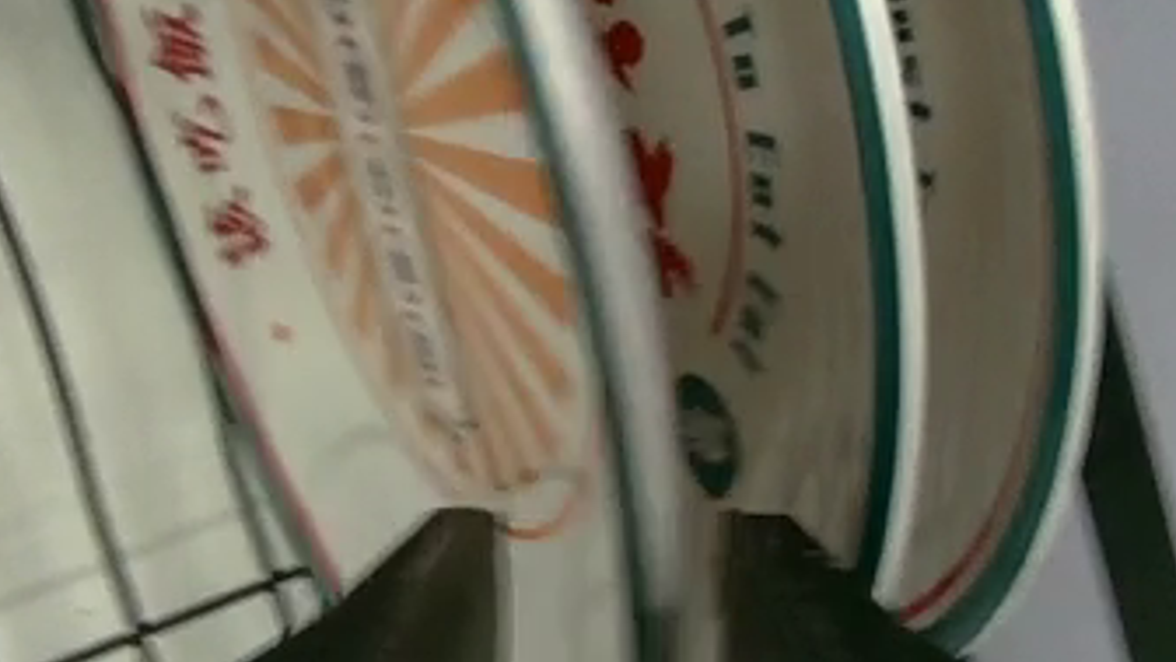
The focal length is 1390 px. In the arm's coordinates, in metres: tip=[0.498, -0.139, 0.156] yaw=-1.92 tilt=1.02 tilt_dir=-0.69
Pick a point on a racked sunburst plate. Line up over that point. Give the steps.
Racked sunburst plate: pixel (379, 110)
Where the gripper would land: (559, 535)
Offset right in the image ~ -0.018 m
Offset up in the image ~ 0.051 m
Image right, in the arm's axes = (cos(yaw), sin(yaw)) = (cos(-1.92), sin(-1.92)) = (-0.342, -0.940)
Image up, in the arm's axes = (-sin(yaw), cos(yaw)) = (0.940, -0.342)
Move = offset right * image right + offset up * image up = -0.018 * (-0.342, -0.940) + 0.051 * (0.940, -0.342) = (0.054, -0.001) m
Goal = tip + move = (0.498, -0.139) + (0.054, -0.001) = (0.552, -0.140) m
Length of the move = sqrt(0.054**2 + (-0.001)**2) = 0.054 m
Already lined up (within 0.02 m)? 0.054 >= 0.02, so no
